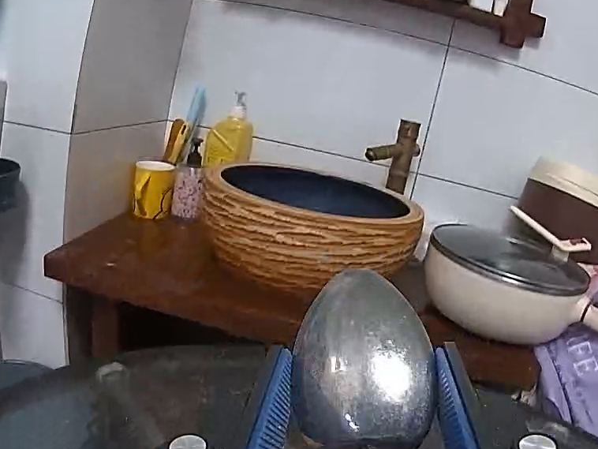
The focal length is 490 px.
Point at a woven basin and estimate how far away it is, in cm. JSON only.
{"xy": [285, 226], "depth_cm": 66.2}
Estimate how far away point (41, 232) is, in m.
0.695
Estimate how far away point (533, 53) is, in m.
1.011
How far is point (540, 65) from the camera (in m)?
1.019
